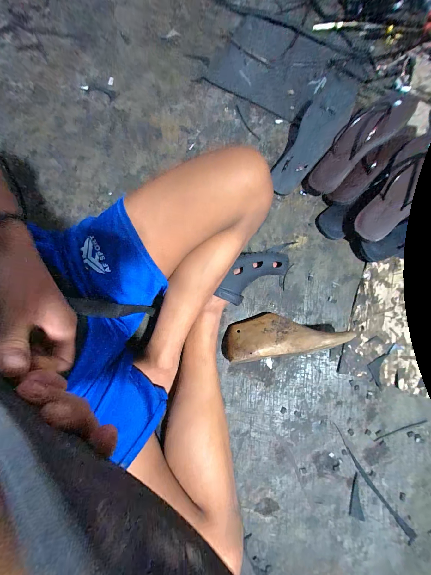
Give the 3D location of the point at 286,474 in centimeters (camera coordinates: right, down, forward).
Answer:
(14.2, 37.2, 45.9)

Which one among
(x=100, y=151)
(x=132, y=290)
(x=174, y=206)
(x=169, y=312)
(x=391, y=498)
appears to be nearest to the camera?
(x=174, y=206)

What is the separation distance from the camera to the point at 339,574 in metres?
0.428

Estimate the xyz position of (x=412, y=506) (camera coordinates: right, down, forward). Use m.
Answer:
(0.384, 0.426, 0.449)

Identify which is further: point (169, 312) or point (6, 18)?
point (6, 18)

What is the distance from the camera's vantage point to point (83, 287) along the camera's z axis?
34.0cm

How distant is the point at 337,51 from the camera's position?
596mm

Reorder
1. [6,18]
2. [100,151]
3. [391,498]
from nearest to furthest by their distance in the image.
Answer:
[391,498]
[100,151]
[6,18]

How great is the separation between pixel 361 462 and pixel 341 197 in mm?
559

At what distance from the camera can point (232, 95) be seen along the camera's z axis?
603 mm

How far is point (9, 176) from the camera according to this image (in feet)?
1.884

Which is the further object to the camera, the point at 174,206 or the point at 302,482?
the point at 302,482

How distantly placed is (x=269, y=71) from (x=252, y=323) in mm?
697

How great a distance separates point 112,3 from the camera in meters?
0.667

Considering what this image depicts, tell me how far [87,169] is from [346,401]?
795 millimetres

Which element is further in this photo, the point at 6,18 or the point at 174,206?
the point at 6,18

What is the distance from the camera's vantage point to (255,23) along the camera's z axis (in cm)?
63.9

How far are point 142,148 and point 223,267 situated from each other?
43.0cm

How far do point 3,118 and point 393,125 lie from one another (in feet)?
3.103

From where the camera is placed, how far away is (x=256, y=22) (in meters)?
0.638

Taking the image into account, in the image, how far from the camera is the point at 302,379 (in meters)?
0.486

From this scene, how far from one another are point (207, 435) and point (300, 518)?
30.8 centimetres

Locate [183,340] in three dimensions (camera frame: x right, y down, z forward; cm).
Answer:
(-5.7, 9.4, 41.2)
